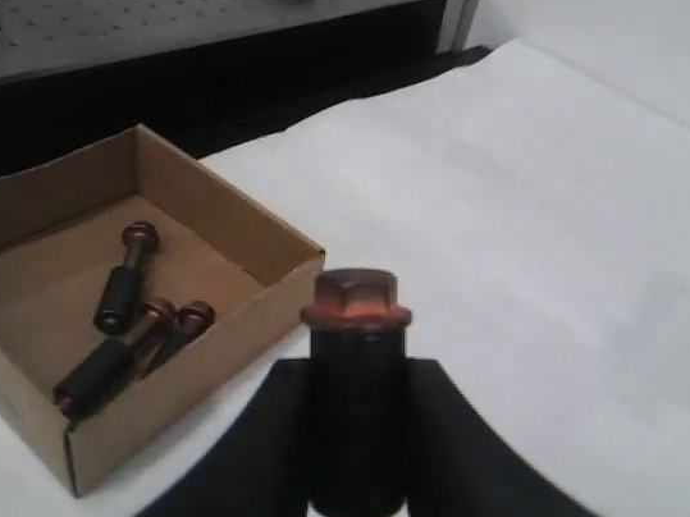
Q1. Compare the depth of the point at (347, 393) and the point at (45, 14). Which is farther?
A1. point at (45, 14)

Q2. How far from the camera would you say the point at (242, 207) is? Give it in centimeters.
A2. 33.9

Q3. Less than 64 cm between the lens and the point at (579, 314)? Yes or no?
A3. Yes

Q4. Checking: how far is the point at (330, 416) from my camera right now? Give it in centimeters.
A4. 10.3

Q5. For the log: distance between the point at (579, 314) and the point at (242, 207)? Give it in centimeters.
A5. 21.2

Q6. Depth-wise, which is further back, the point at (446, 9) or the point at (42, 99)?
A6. point at (446, 9)

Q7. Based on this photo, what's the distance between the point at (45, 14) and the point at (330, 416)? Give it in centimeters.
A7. 41.7

